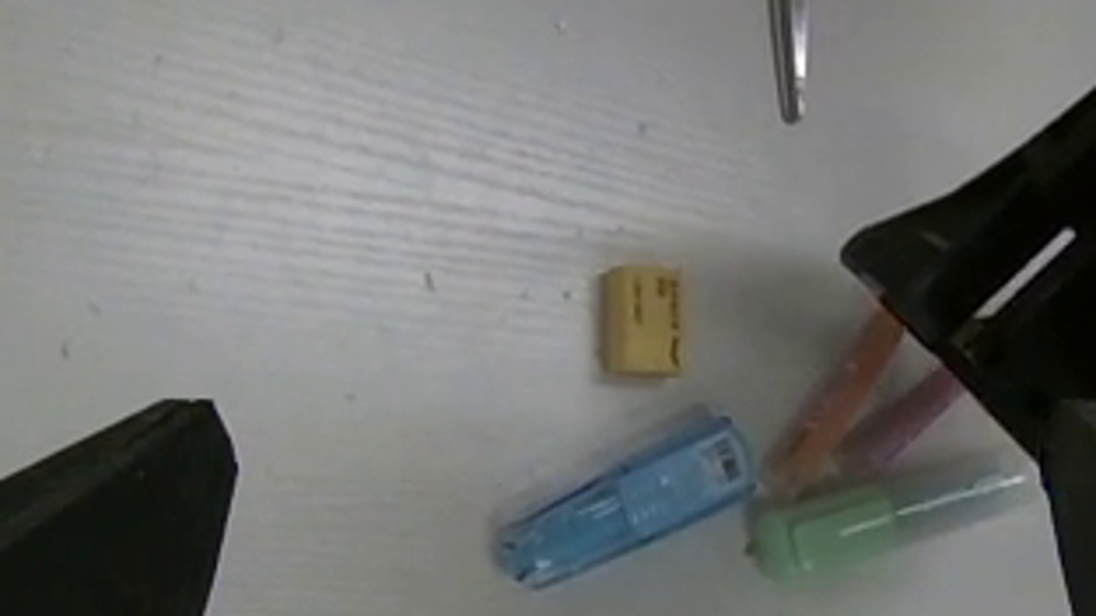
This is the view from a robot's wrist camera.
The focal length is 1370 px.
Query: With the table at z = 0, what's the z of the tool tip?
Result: Roughly 23.0 centimetres.
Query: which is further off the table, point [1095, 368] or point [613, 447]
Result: Point [1095, 368].
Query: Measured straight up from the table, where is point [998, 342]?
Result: Roughly 10.1 centimetres.
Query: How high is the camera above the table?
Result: Roughly 36.0 centimetres.
